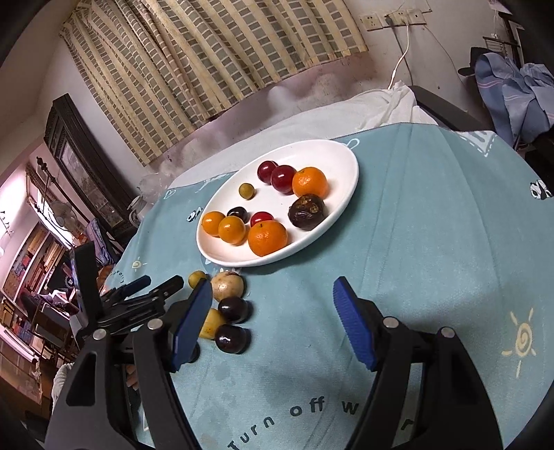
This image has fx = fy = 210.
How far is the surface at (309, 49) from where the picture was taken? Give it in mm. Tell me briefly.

The surface at (309, 49) is at a depth of 605 millimeters.

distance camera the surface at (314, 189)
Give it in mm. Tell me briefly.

Looking through the camera, the surface at (314, 189) is about 254 millimeters away.

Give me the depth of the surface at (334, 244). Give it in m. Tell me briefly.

The range from the camera to the surface at (334, 244) is 0.216 meters.

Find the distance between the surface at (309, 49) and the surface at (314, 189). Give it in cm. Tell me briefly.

distance from the surface at (309, 49) to the surface at (314, 189) is roughly 73.4 centimeters

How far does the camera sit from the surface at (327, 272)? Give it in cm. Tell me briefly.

In this image, the depth of the surface at (327, 272) is roughly 19.8 centimeters.

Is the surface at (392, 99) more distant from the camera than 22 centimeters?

Yes

